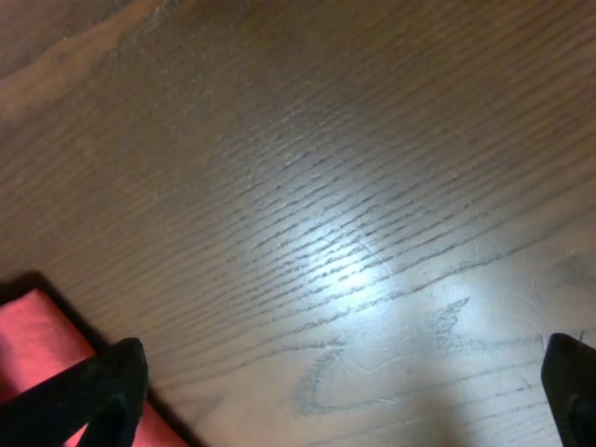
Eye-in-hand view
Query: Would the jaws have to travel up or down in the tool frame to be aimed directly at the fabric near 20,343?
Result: down
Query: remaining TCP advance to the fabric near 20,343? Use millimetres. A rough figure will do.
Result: 101 mm
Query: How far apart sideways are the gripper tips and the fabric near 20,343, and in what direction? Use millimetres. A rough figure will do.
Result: 180 mm left
